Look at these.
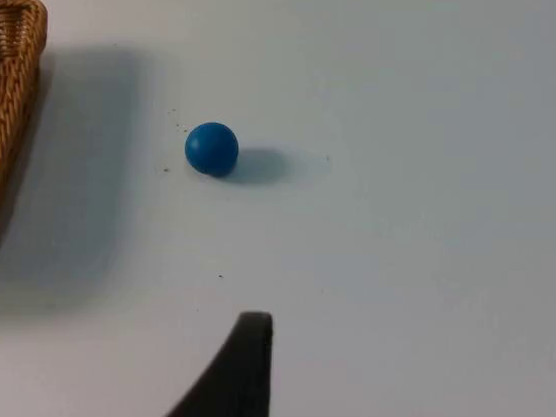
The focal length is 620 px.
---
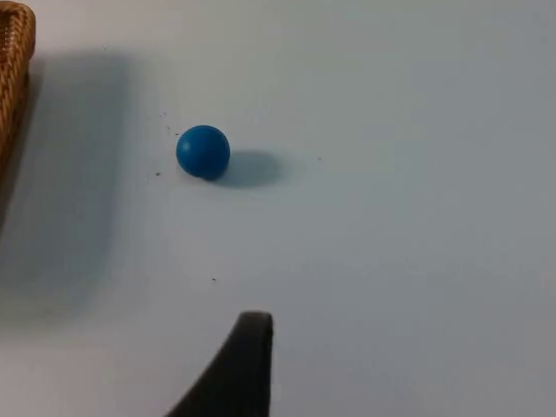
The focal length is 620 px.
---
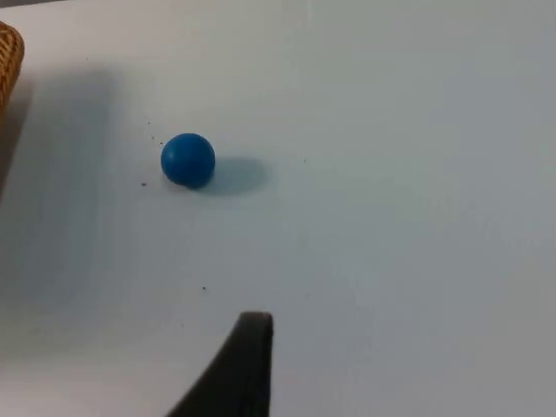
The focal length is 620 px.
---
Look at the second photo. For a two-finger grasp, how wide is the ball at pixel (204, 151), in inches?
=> 1.7
